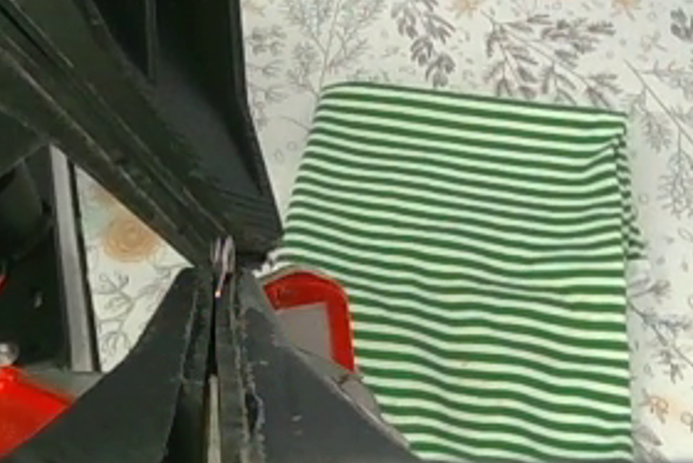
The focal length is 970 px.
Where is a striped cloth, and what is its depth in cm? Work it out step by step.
Pixel: (471, 219)
Edges: (314, 269), (623, 280)
Apparent size = √((623 - 314)² + (280 - 269)²) = 309 px
Physical size ≈ 16.4 cm
Depth = focal length · physical size / apparent size = 970 · 16.4 / 309 = 51.5 cm
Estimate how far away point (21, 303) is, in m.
0.56
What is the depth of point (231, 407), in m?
0.09
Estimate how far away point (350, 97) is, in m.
0.62
